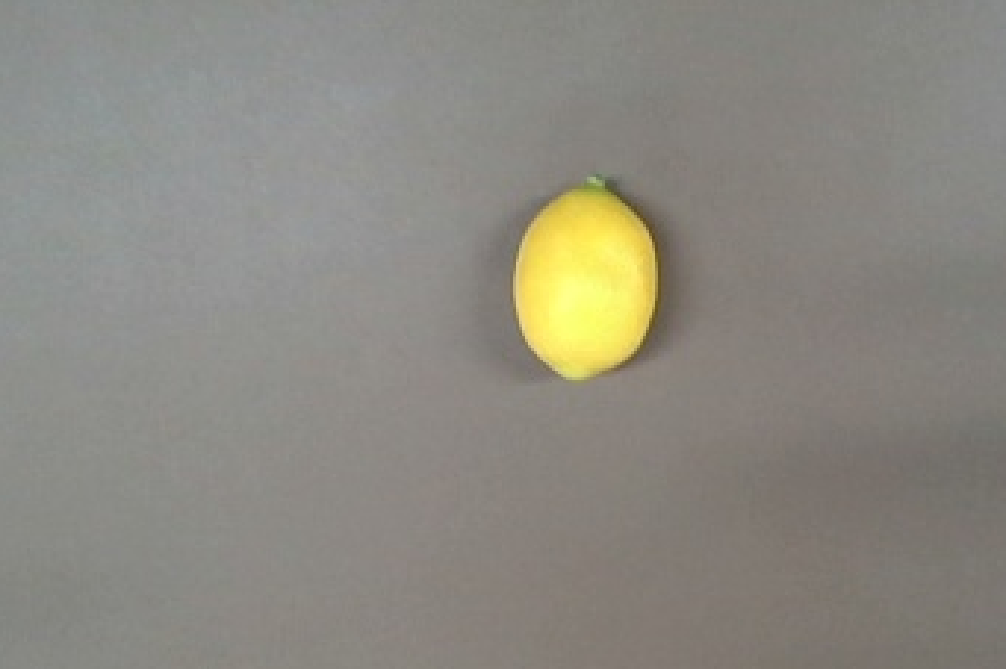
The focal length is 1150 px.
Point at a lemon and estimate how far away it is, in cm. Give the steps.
Position in the image: (585, 257)
Edges: (528, 341), (645, 224)
Size in the image = sqrt((645 - 528)^2 + (341 - 224)^2) = 165 px
Physical size ≈ 7.2 cm
Depth = focal length * physical size / size in the image = 1150 * 7.2 / 165 = 50.2 cm
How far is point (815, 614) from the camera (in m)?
0.564
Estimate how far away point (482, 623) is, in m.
0.566
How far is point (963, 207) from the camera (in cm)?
53.0
